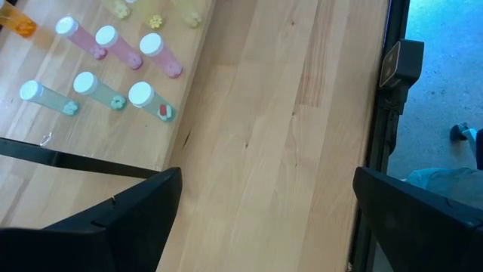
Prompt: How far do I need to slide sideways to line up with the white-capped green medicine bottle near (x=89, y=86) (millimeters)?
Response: 186 mm to the left

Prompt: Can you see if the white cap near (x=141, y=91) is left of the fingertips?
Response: yes

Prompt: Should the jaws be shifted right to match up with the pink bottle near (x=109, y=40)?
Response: no

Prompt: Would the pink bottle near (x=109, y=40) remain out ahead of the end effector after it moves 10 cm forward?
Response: yes

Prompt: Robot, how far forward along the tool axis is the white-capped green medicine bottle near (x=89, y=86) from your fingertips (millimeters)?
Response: 181 mm

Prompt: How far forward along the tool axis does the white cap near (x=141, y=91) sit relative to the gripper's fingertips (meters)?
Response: 0.163 m

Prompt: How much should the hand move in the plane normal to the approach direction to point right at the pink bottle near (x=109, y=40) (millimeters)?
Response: 171 mm to the left; 66 mm up

